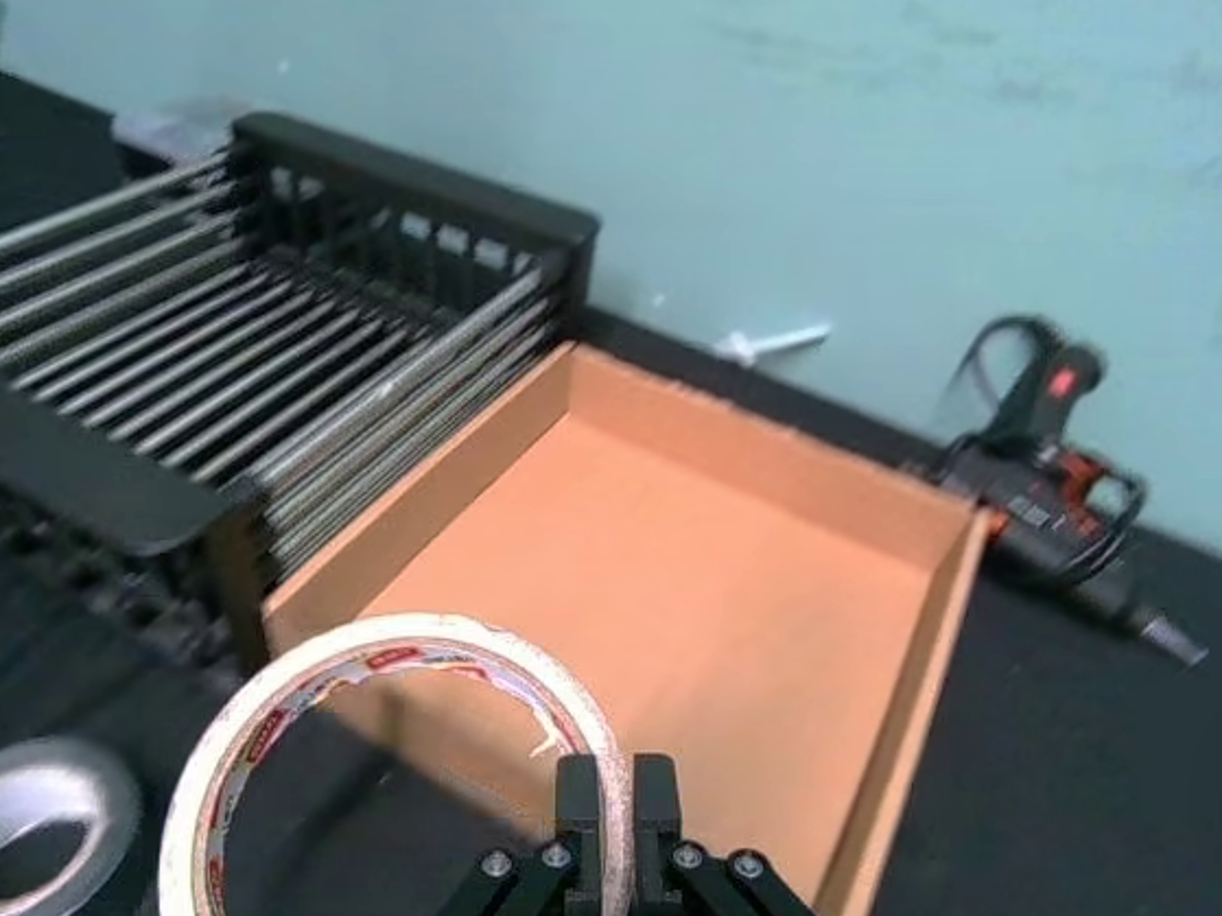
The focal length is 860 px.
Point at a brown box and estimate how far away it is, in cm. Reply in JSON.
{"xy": [750, 591], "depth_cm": 35.8}
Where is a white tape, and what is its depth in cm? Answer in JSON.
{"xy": [353, 654], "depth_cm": 19.2}
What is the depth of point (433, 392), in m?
0.331
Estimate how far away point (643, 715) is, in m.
0.307
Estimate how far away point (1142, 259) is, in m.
0.369
